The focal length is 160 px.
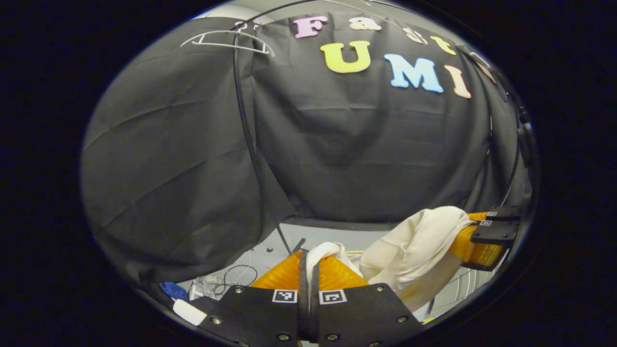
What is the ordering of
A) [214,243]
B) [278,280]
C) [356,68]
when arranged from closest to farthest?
[278,280]
[356,68]
[214,243]

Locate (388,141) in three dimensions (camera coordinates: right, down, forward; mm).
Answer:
(440, -214, 749)

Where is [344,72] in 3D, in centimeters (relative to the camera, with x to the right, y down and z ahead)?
(20.9, -67.1, 67.5)

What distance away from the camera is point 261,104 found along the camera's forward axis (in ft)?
2.86

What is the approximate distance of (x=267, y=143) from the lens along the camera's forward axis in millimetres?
985

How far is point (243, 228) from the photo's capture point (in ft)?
3.15

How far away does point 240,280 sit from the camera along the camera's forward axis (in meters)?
0.61

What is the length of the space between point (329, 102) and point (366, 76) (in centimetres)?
29.0

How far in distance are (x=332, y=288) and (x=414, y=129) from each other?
0.90 metres

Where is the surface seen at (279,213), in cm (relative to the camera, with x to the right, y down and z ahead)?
(-20.7, 31.5, 108.1)

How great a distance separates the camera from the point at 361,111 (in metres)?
0.74

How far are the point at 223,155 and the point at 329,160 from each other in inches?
24.74

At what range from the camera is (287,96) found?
82.3 centimetres

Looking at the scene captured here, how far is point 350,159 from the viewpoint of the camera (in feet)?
2.84

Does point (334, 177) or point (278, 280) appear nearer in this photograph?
point (278, 280)

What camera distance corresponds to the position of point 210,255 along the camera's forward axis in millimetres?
729

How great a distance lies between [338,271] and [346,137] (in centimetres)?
82.1

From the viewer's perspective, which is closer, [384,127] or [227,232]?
[384,127]

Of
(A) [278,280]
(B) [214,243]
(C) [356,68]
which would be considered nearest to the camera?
(A) [278,280]

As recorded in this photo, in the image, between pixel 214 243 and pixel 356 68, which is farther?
pixel 214 243

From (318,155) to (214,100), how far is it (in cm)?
72.9

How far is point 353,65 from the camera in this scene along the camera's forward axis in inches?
24.88

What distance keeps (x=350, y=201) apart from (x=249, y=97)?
1029mm
